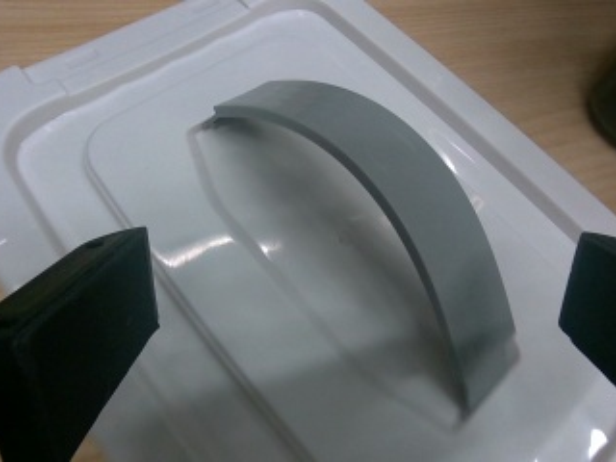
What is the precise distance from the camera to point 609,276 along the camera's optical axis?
7.1cm

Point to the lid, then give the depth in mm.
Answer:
(54, 116), 156 mm

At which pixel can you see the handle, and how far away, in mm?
(393, 210), 111 mm

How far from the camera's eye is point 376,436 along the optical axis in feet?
0.392

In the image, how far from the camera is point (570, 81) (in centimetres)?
18.9

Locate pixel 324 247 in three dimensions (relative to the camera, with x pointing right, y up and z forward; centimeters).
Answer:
(0.6, -0.6, 14.4)

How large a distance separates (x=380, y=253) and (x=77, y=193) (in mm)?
106

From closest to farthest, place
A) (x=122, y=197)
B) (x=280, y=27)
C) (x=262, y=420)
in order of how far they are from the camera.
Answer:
(x=262, y=420)
(x=122, y=197)
(x=280, y=27)

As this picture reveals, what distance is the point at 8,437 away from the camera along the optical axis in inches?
2.28

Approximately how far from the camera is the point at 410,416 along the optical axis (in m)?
0.122

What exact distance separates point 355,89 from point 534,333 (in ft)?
0.379

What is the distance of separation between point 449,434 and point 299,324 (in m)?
0.055

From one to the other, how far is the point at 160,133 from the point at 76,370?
0.111 meters

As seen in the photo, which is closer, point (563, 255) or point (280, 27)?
point (563, 255)

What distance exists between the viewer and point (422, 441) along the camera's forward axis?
119 mm

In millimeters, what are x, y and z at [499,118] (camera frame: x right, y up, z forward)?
(82, 48, 175)

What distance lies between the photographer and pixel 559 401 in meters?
0.127

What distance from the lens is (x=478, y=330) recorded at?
0.123m

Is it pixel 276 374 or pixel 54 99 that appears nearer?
pixel 276 374
